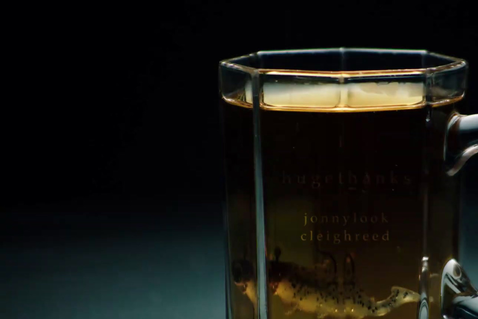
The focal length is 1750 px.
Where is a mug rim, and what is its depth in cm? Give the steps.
Location: (357, 73)
Endpoints: (220, 62), (466, 62)
Apparent size = 466 − 220 = 246 px
Real size ≈ 7.8 cm
Depth = focal length × real size ÷ apparent size = 1750 × 7.8 ÷ 246 = 55.5 cm
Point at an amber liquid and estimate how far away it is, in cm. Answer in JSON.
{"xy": [340, 217], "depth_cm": 54.1}
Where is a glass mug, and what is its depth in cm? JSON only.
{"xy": [362, 211], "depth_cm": 54.2}
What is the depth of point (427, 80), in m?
0.545
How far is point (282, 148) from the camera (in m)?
0.542
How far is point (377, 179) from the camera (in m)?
0.542
